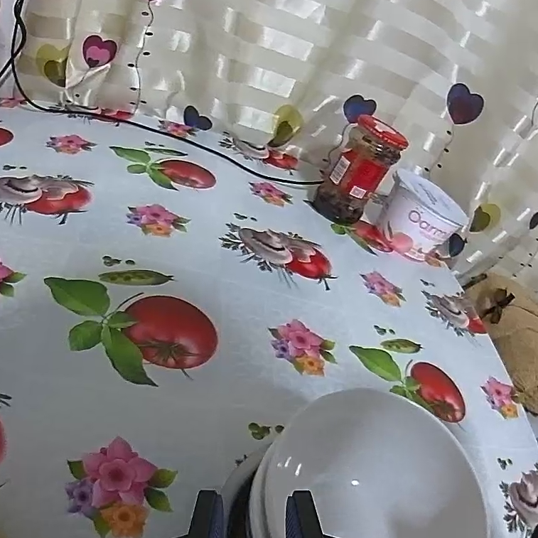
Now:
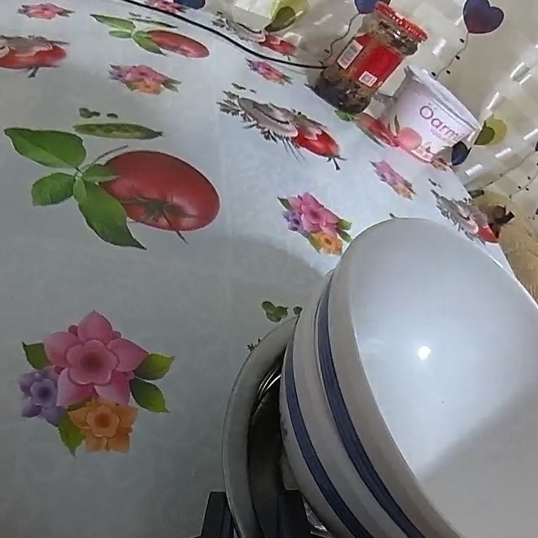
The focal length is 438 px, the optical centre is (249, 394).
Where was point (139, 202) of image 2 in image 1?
[152, 344]
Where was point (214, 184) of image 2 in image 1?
[214, 323]
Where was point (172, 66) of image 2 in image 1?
[181, 202]
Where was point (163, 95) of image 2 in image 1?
[172, 236]
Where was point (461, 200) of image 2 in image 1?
[453, 295]
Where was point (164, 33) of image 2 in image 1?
[175, 162]
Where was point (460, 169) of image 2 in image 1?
[460, 259]
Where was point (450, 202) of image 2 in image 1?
[441, 300]
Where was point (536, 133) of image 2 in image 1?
[529, 212]
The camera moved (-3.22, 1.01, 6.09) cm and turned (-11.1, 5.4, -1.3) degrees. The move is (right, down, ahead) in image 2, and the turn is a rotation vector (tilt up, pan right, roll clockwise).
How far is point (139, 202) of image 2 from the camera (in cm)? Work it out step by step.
Match in image 1: (152, 344)
Lens distortion: too large to triangulate
Depth ≈ 20.1 cm
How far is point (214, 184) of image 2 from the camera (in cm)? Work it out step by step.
Match in image 1: (214, 323)
Lens distortion: too large to triangulate
Depth ≈ 23.3 cm
